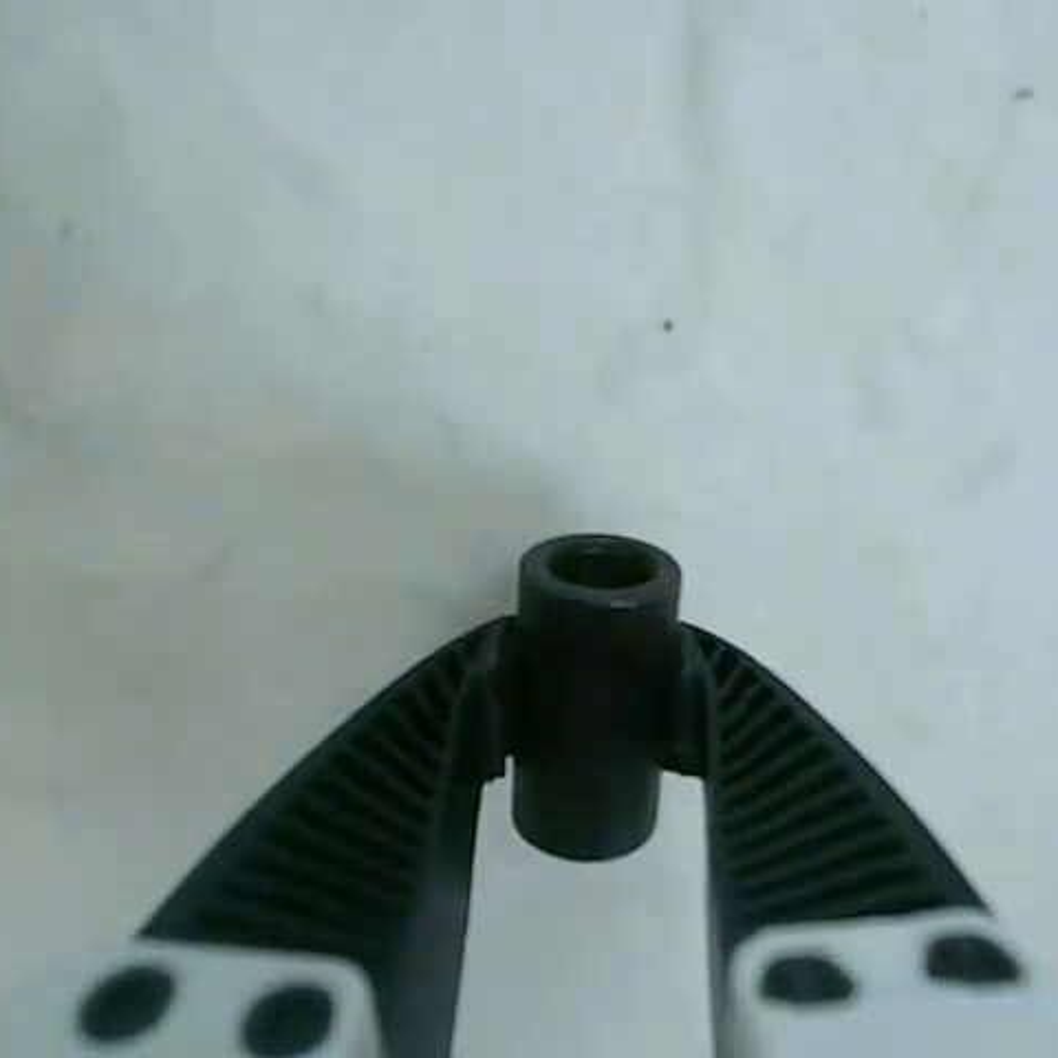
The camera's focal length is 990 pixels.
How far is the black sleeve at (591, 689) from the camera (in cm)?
13.1
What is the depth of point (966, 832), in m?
0.18
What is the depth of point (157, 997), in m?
0.07
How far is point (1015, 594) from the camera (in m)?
0.17
